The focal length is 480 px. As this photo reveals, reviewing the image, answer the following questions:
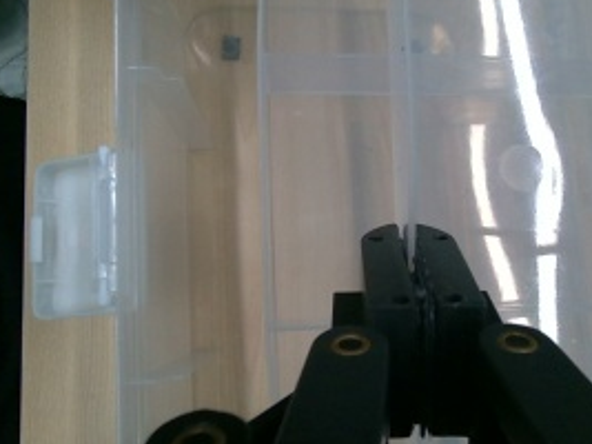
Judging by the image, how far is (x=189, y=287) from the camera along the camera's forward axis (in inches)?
11.39

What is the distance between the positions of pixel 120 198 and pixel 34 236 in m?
0.051

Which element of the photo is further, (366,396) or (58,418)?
(58,418)

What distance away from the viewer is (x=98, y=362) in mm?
281

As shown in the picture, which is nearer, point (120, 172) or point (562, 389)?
point (562, 389)

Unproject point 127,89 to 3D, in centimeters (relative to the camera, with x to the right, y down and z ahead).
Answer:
(-6.7, -5.3, 20.7)

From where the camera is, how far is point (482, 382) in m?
0.066

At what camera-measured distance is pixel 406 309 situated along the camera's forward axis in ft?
0.253

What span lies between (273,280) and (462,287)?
0.214 metres

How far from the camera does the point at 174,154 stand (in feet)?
0.987

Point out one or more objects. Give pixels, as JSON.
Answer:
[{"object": "clear inner tray", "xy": [338, 107]}]

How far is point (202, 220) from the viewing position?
29.5cm

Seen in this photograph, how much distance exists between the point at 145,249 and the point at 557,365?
17.4 centimetres

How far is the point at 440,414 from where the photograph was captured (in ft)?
0.252

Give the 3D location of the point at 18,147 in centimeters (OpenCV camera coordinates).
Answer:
(-18.3, -5.0, 35.1)

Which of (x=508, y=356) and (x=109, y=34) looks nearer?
(x=508, y=356)

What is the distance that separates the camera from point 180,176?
0.980 feet

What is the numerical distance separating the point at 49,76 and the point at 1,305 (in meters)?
0.152
